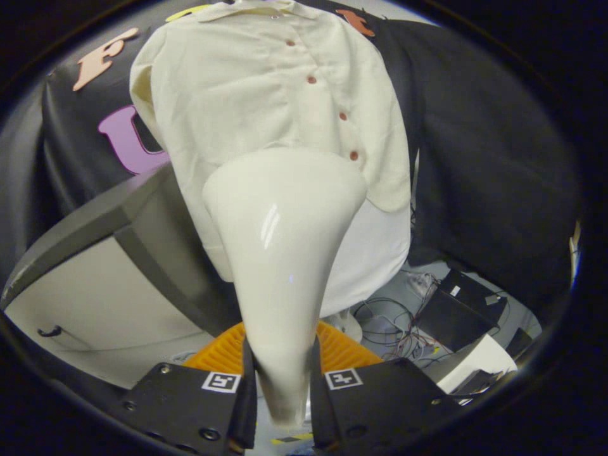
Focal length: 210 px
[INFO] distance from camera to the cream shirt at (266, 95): 21 centimetres
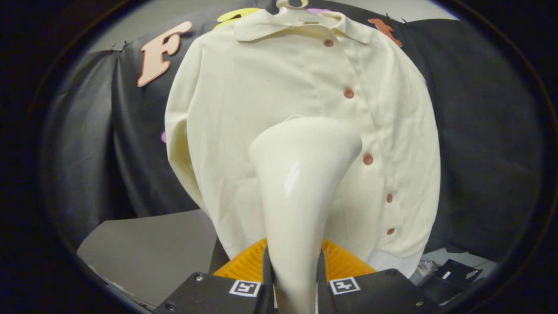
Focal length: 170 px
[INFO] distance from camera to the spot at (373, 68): 20 centimetres
